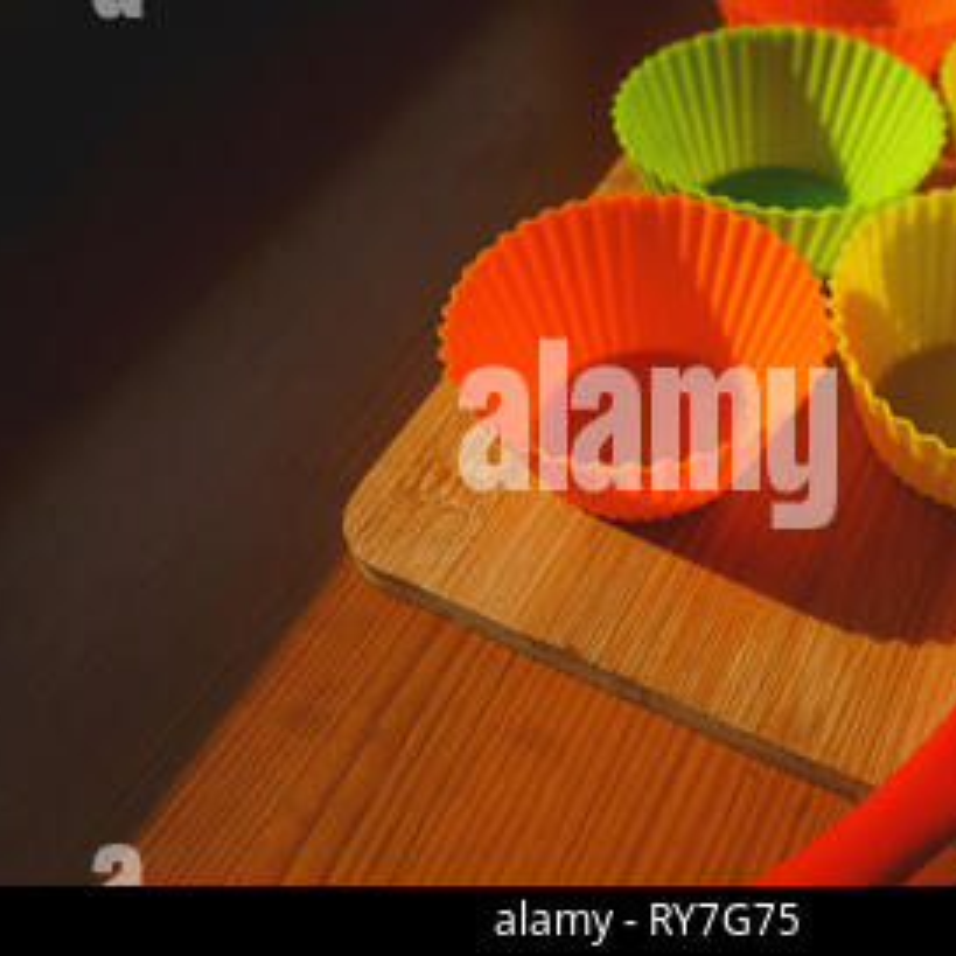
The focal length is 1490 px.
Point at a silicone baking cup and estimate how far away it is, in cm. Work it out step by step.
Position in the image: (635, 327)
Endpoints: (442, 344), (824, 316)
Size in the image = √((824 - 442)² + (344 - 316)²) = 383 px
Actual size ≈ 7.1 cm
Distance from the camera = focal length · actual size / size in the image = 1490 · 7.1 / 383 = 27.6 cm
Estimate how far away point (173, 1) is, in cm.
36.9
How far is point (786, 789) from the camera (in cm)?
24.4
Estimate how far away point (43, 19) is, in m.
0.340
